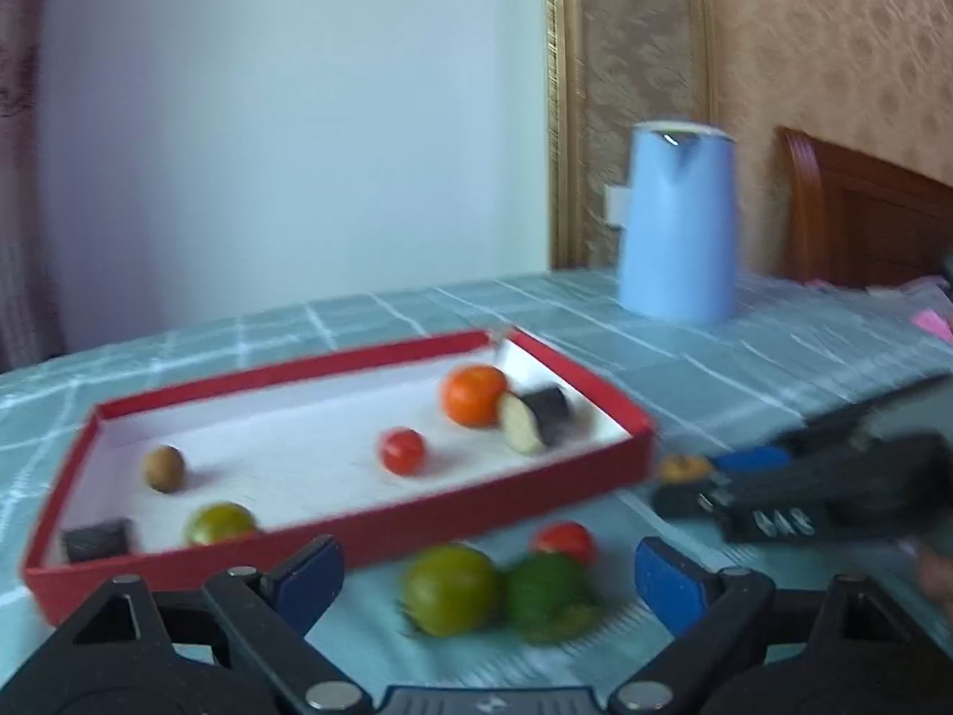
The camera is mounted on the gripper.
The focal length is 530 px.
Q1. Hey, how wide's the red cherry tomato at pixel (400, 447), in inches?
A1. About 1.0 in.

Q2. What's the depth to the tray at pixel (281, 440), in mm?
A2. Roughly 315 mm.

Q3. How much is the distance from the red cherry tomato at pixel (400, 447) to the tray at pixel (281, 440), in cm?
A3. 9.2 cm

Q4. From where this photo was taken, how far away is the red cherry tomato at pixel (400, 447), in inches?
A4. It's roughly 10.9 in from the lens.

